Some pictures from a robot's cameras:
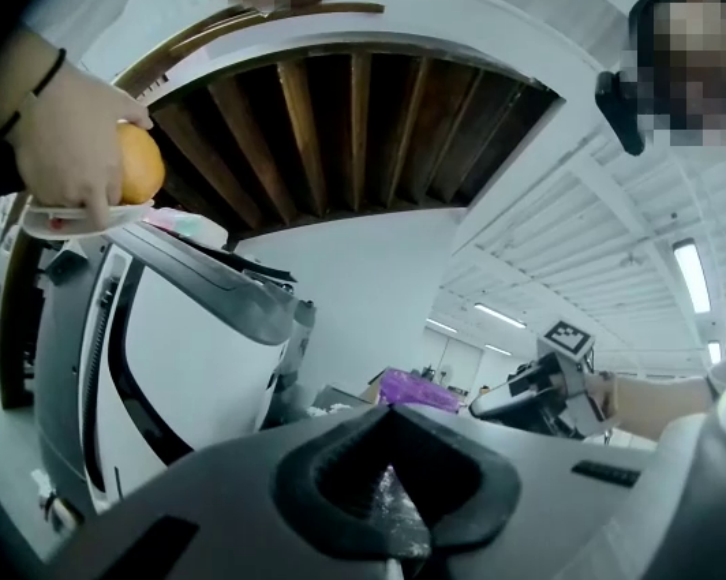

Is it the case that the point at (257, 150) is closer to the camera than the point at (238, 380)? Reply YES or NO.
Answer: NO
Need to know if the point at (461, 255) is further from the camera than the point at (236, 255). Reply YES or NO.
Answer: YES
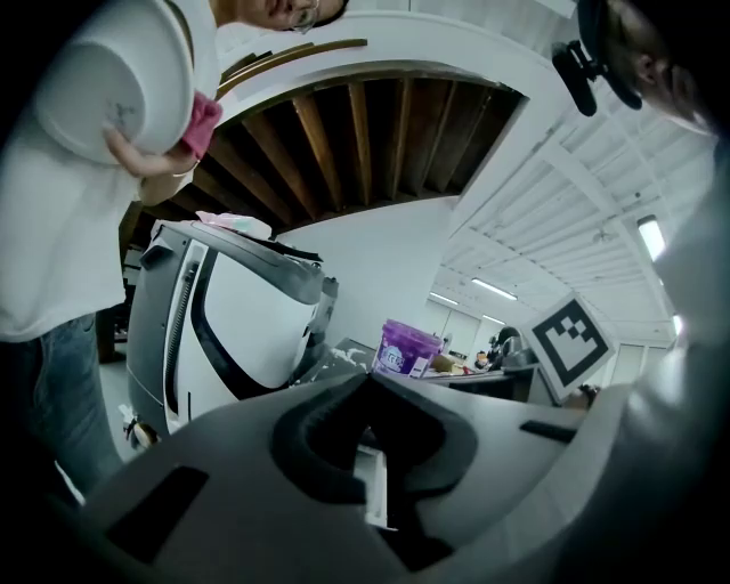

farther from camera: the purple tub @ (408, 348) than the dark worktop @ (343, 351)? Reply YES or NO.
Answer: NO
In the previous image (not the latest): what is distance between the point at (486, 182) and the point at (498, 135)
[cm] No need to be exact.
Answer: 46
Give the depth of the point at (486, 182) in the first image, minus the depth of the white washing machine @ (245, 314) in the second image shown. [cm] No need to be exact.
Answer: 105
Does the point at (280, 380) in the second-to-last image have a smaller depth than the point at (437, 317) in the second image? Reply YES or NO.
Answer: YES
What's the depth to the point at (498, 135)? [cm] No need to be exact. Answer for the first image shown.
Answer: 103
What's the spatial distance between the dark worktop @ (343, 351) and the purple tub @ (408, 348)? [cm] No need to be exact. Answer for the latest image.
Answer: 24
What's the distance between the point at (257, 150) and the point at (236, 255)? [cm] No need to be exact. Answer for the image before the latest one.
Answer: 85
